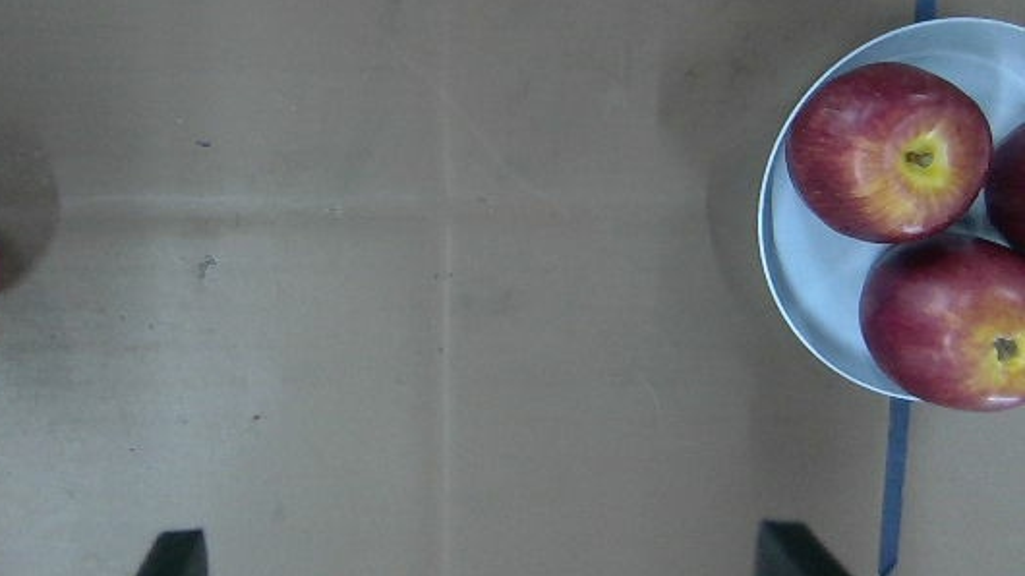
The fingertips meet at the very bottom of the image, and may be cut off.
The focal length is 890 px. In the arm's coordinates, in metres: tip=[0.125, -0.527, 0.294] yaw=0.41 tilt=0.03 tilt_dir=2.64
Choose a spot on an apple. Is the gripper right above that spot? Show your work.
Apple: at (890, 145)
Where the gripper would land: (447, 300)
Error right in the picture ≈ 0.183 m
Error up in the picture ≈ 0.074 m
Picture right, in the arm's axes = (cos(yaw), sin(yaw)) = (cos(0.41), sin(0.41)) = (0.917, 0.399)
Picture up, in the arm's axes = (-sin(yaw), cos(yaw)) = (-0.399, 0.917)
Move = error right × picture right + error up × picture up = 0.183 × (0.917, 0.399) + 0.074 × (-0.399, 0.917) = (0.138, 0.141) m
Goal = tip + move = (0.125, -0.527) + (0.138, 0.141) = (0.263, -0.386) m
Length of the move = √(0.138² + 0.141²) = 0.197 m
Lined up (within 0.02 m)? 0.197 ≥ 0.02, so no
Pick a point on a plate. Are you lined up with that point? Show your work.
Plate: at (817, 267)
Where the gripper would land: (447, 300)
Error right in the picture ≈ 0.182 m
Error up in the picture ≈ 0.016 m
Picture right, in the arm's axes = (cos(yaw), sin(yaw)) = (cos(0.41), sin(0.41)) = (0.917, 0.399)
Picture up, in the arm's axes = (-sin(yaw), cos(yaw)) = (-0.399, 0.917)
Move = error right × picture right + error up × picture up = 0.182 × (0.917, 0.399) + 0.016 × (-0.399, 0.917) = (0.161, 0.087) m
Goal = tip + move = (0.125, -0.527) + (0.161, 0.087) = (0.286, -0.440) m
Length of the move = √(0.161² + 0.087²) = 0.183 m
Lined up (within 0.02 m)? 0.183 ≥ 0.02, so no
